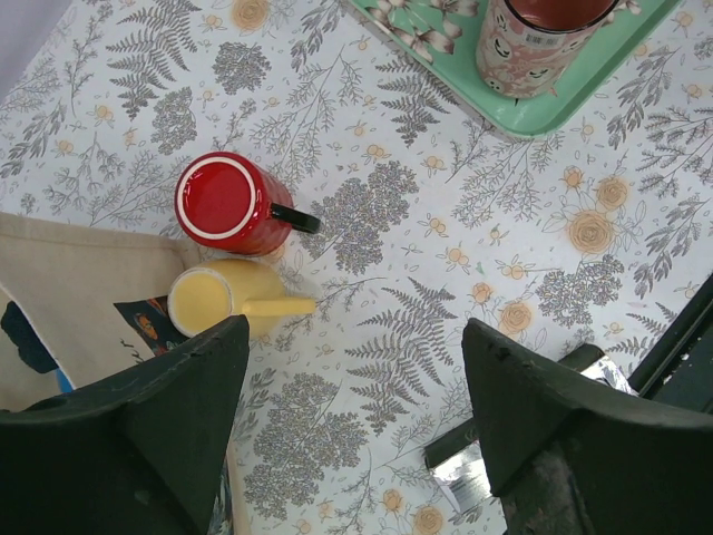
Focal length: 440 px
Input: Does nudging the mauve mug at pixel (530,41) toward the right edge of the picture mean closing in on the red mug at pixel (234,206) sideways?
Output: no
Input: Would you disagree or agree with calling it a mistake to say the yellow cup at pixel (216,290) is left of the gripper from the camera's view?
Output: disagree
Input: Poking the mauve mug at pixel (530,41) so it drifts away from the red mug at pixel (234,206): left or right side, as the camera sees it?
Output: left
Input: To close the horizontal gap between the yellow cup at pixel (216,290) and the gripper by moving only the yellow cup at pixel (216,290), should it be shifted left or right?
Output: right
